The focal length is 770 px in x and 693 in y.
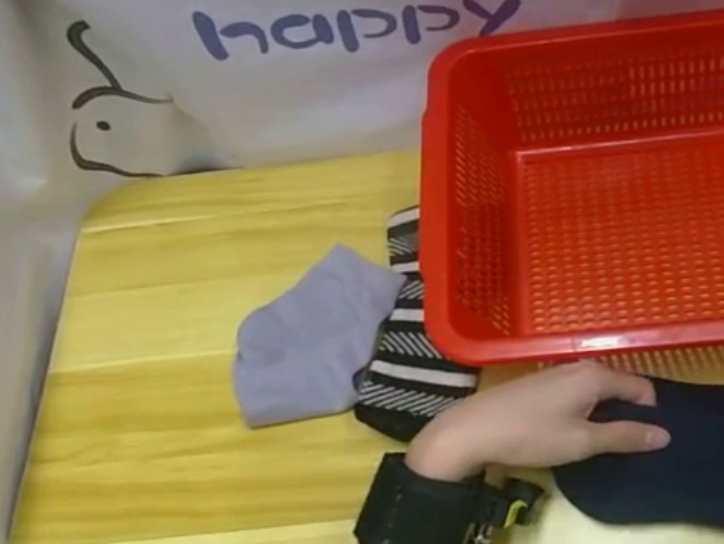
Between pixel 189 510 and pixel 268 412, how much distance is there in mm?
86

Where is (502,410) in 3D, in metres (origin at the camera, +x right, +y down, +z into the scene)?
(0.072, 0.080, 0.398)

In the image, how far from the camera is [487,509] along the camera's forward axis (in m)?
0.414

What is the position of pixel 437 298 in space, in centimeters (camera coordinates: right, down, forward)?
(4.4, 1.7, 46.3)

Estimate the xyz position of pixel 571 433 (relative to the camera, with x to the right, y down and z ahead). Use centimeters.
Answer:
(10.9, 9.6, 40.0)

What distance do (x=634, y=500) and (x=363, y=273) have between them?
27.4 centimetres

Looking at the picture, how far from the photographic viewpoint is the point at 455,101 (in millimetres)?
540

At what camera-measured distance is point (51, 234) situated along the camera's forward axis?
706mm

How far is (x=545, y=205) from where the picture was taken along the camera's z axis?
1.932 feet

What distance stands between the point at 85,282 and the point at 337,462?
0.892 ft

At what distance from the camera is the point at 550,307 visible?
549 mm

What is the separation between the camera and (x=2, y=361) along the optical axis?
24.40 inches

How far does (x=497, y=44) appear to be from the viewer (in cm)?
53.9

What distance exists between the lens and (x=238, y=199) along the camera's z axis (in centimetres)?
69.8

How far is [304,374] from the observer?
0.576 metres
